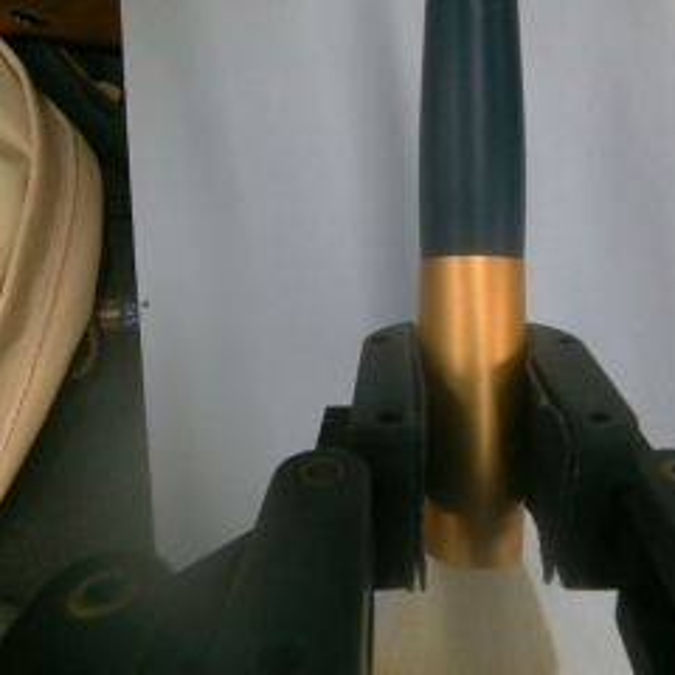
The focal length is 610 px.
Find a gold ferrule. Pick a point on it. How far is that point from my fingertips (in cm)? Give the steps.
Where the fingertips would meet: pixel (460, 372), depth ≈ 11.2 cm
Gold ferrule: pixel (473, 285), depth ≈ 7.7 cm
Forward = object depth - fingertip depth = 7.7 - 11.2 = -3.5 cm
Right of the fingertips ≈ -0.1 cm
Down from the fingertips ≈ -1.3 cm
Straight-line distance = √(forward² + right² + down²) = √((-3.5)² + (-0.1)² + (-1.3)²) = 3.7 cm
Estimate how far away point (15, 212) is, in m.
0.230
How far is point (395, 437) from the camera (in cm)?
6.9
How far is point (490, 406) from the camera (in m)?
0.079
